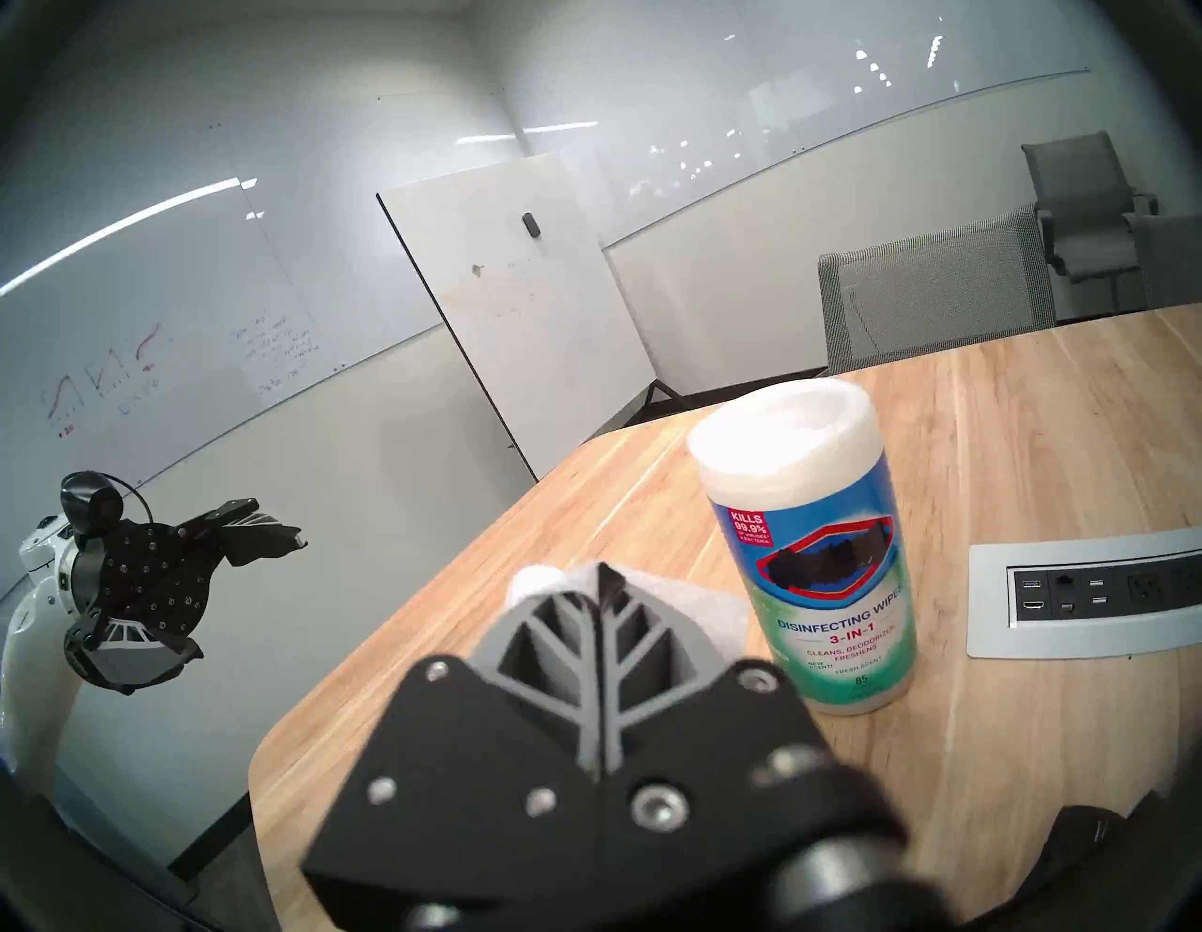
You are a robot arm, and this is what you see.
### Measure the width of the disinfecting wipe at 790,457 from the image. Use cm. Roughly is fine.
9 centimeters

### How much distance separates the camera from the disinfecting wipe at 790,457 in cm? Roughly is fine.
22 centimeters

